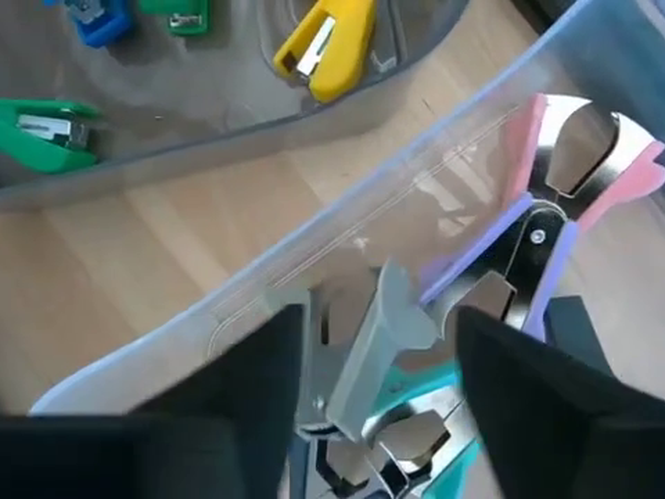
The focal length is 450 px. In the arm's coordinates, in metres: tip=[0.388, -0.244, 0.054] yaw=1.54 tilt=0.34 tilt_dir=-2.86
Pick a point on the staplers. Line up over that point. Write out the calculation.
Staplers: at (39, 128)
Spot straight below the gripper: (386, 309)
Error right in the picture ≈ -0.126 m
Error up in the picture ≈ 0.060 m
Picture right, in the arm's axes = (cos(yaw), sin(yaw)) = (cos(1.54), sin(1.54)) = (0.031, 1.000)
Picture up, in the arm's axes = (-sin(yaw), cos(yaw)) = (-1.000, 0.031)
Move = error right * picture right + error up * picture up = -0.126 * (0.031, 1.000) + 0.060 * (-1.000, 0.031) = (-0.064, -0.124) m
Goal = tip + move = (0.388, -0.244) + (-0.064, -0.124) = (0.324, -0.368) m
Distance to move = sqrt((-0.064)^2 + (-0.124)^2) = 0.140 m
Lined up before moving (within 0.02 m)? 0.140 >= 0.02, so no
